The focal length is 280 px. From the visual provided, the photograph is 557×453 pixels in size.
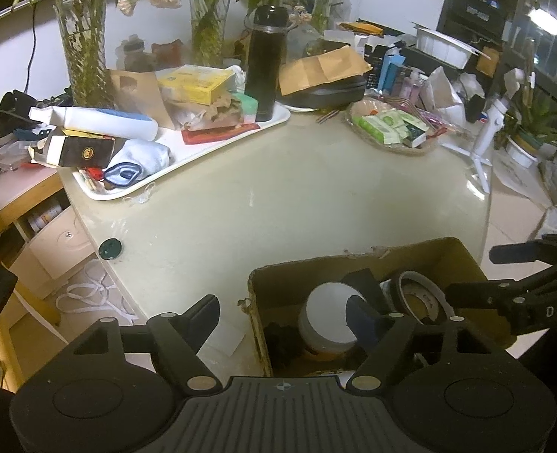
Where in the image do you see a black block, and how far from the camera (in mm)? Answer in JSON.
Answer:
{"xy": [360, 279], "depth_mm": 244}

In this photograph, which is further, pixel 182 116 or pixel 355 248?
pixel 182 116

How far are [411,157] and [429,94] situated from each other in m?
0.336

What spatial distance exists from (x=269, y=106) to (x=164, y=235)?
345 mm

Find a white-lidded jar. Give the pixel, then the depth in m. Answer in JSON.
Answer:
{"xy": [329, 306], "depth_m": 0.202}

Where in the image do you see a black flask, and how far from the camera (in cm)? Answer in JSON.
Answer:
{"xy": [267, 58], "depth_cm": 44.4}

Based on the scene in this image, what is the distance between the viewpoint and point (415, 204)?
0.421 m

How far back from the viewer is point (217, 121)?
0.427 meters

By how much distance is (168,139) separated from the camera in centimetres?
44.8

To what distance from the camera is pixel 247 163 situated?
0.433m

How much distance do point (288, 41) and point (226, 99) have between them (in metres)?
0.468

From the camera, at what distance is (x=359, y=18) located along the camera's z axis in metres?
1.194

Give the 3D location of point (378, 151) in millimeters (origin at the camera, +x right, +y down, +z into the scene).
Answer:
(200, -154, 523)

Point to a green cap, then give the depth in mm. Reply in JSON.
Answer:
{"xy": [110, 248], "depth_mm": 283}

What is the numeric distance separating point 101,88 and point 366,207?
0.489 metres

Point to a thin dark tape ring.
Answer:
[428,287]

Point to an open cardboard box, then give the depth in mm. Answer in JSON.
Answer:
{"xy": [454, 251], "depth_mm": 264}

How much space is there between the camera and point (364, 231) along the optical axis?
0.362 meters

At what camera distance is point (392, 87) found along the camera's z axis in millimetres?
726

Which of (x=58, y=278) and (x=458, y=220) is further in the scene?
(x=58, y=278)

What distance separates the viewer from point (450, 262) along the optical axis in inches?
10.61

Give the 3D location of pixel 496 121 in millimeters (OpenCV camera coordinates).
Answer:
(500, -250, 461)

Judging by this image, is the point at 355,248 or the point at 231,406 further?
the point at 355,248
